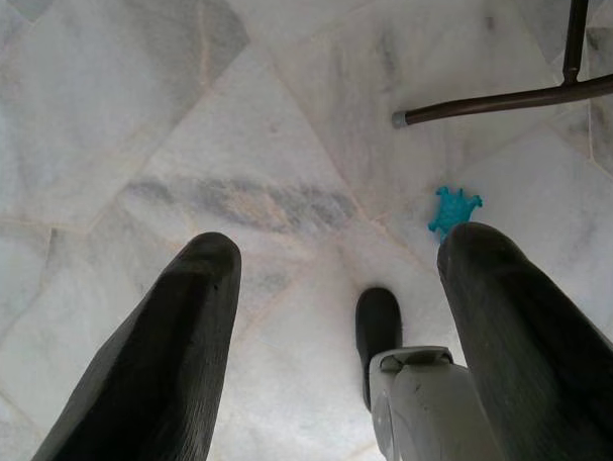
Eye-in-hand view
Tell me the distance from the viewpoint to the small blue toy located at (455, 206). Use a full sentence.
The distance from the camera to the small blue toy located at (455, 206) is 64 centimeters.
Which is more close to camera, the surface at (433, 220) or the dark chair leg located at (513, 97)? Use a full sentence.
Checking the surface at (433, 220) against the dark chair leg located at (513, 97), the one with less depth is the dark chair leg located at (513, 97).
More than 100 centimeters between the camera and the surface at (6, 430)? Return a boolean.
false
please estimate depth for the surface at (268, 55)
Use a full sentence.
The z-distance from the camera to the surface at (268, 55) is 69 centimeters.
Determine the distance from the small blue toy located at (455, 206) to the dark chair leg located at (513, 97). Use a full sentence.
From the small blue toy located at (455, 206) to the dark chair leg located at (513, 97) it is 17 centimeters.
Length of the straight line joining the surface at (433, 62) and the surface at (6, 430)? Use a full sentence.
Measured in 3D, the distance from the surface at (433, 62) to the surface at (6, 430) is 94 centimeters.
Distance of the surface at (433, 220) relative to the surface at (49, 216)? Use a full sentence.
Measured point to point, the surface at (49, 216) and the surface at (433, 220) are 64 centimeters apart.
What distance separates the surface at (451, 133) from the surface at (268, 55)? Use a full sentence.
The straight-line distance between the surface at (451, 133) and the surface at (268, 55) is 32 centimeters.
